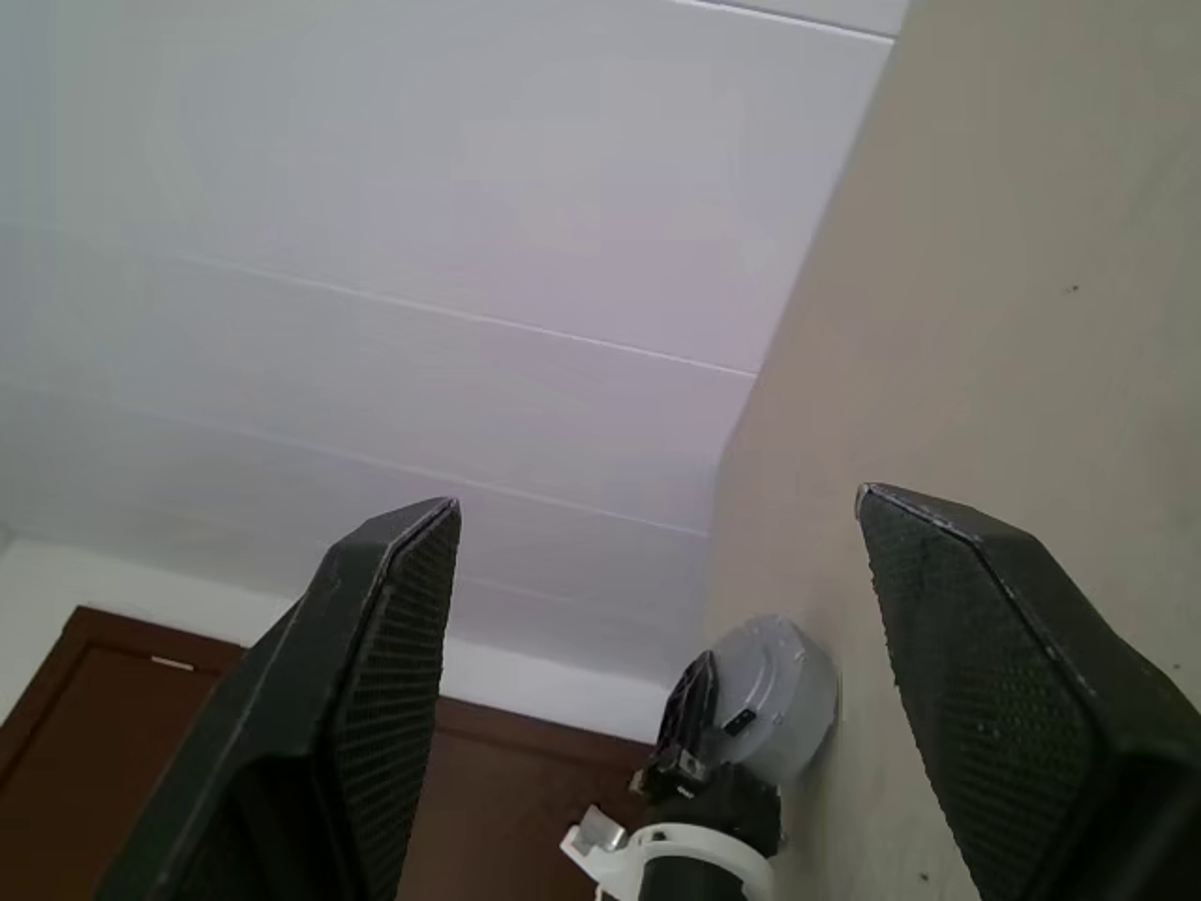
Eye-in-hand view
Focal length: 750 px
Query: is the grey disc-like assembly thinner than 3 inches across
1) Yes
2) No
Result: 1)
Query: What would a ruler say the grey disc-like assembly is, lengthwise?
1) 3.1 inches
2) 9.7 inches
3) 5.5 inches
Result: 1)
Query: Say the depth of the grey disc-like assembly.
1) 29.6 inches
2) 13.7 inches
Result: 2)
